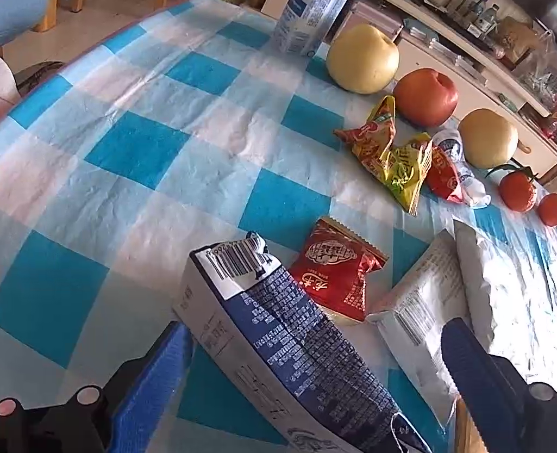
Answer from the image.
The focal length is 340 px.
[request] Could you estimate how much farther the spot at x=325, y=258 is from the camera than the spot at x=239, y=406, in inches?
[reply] Depth-wise, the spot at x=325, y=258 exceeds the spot at x=239, y=406 by 1.4 inches.
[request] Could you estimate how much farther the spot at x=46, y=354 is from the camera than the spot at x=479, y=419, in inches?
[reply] Depth-wise, the spot at x=46, y=354 exceeds the spot at x=479, y=419 by 2.0 inches.
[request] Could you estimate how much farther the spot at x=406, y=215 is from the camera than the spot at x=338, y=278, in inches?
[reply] Depth-wise, the spot at x=406, y=215 exceeds the spot at x=338, y=278 by 3.6 inches.
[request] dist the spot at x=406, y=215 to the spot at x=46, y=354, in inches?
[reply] The distance separating the spot at x=406, y=215 and the spot at x=46, y=354 is roughly 10.6 inches.
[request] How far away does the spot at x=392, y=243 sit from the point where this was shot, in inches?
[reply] The spot at x=392, y=243 appears at a camera distance of 9.4 inches.
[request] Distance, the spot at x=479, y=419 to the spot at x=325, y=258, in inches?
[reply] Measured in 3D, the distance from the spot at x=479, y=419 to the spot at x=325, y=258 is 4.7 inches.
